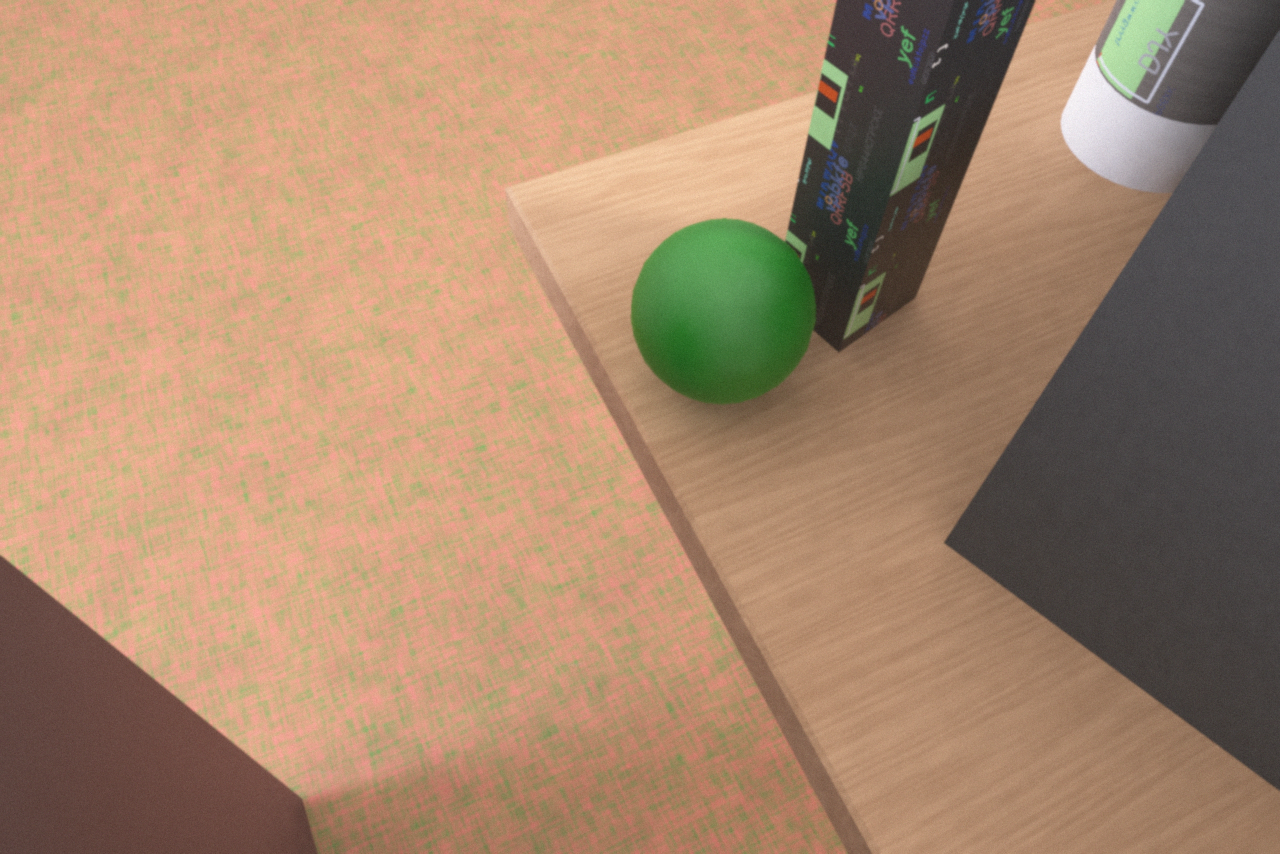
Given 80 cm, is the ball located at 723,311 nearer the camera than that?
Answer: Yep
Determine whether point 1158,196 is positioned at a distance of less than 30 cm from the camera.
Answer: Nope
please estimate depth for point 916,130
Roughly is fine.
Answer: 31 cm
